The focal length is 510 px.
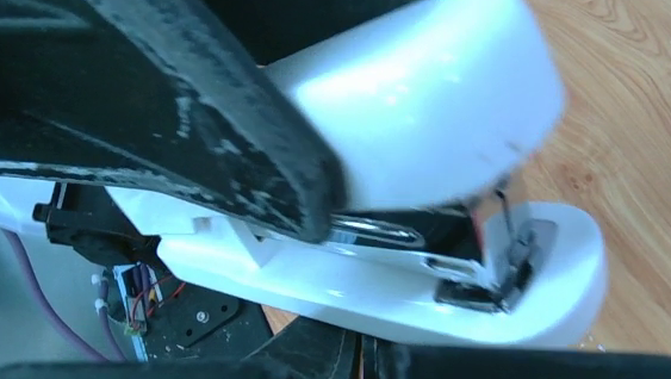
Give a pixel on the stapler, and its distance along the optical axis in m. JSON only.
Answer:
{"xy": [421, 92], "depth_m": 0.048}

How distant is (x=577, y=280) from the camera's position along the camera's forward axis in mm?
72

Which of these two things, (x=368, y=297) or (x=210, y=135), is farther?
(x=368, y=297)

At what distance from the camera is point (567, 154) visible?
38.6 centimetres

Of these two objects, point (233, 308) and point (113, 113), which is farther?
point (233, 308)

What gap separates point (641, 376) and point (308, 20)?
0.069 meters

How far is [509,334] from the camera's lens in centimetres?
7.1

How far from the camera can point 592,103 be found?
392 millimetres

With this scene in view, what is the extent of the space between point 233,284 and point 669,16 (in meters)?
0.432

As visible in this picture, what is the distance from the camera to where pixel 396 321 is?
0.080 m

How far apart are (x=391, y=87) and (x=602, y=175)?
0.374 m

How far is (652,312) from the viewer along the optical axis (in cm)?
32.5

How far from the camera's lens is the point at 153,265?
0.464m

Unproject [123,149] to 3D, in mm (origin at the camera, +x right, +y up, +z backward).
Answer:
(-30, 6, -75)

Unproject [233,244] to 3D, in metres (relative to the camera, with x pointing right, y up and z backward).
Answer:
(-0.020, -0.011, -0.103)

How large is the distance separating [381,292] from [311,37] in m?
0.044

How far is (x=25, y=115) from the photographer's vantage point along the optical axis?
0.086 meters

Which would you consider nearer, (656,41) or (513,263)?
(513,263)
